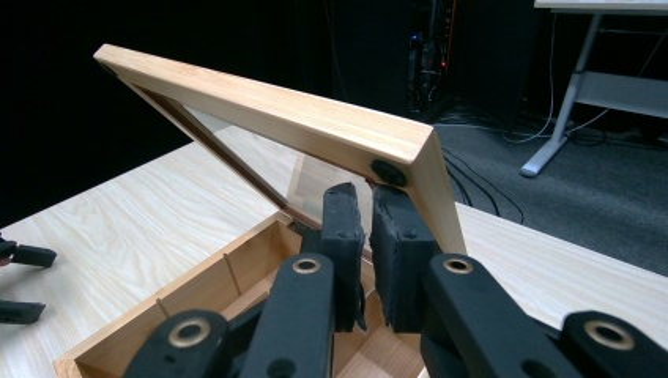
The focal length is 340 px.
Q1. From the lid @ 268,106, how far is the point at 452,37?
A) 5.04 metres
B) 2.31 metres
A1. B

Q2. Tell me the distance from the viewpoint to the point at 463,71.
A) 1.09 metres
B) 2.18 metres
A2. B

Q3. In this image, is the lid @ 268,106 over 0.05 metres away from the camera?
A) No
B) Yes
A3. B

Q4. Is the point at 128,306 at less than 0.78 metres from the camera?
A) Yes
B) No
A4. A

